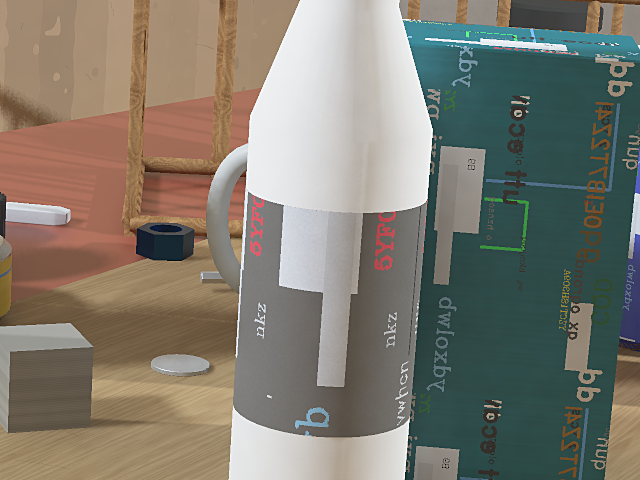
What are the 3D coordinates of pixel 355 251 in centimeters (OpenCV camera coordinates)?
(1.1, 0.4, 63.5)

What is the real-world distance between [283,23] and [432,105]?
103.1cm

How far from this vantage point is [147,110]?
1419mm

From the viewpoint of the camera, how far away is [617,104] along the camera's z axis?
677mm

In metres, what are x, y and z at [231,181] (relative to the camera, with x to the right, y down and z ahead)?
(-0.038, -0.025, 0.867)

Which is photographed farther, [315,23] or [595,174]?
[595,174]

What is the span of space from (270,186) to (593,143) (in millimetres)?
118

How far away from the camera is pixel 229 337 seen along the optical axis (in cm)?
88.9

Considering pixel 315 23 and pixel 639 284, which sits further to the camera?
pixel 639 284

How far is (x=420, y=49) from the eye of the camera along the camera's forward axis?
26.67 inches

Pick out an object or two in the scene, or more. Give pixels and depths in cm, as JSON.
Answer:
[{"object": "cube", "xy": [44, 378], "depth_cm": 75.0}, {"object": "nut", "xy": [165, 241], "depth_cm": 100.9}]

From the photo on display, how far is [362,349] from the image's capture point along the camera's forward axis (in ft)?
2.114

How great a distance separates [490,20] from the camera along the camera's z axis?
12.728 feet

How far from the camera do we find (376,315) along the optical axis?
64.3cm

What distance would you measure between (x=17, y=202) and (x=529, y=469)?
487mm

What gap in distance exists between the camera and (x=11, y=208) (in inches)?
42.16

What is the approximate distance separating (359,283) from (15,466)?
0.524 ft

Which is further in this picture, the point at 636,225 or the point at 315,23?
the point at 636,225
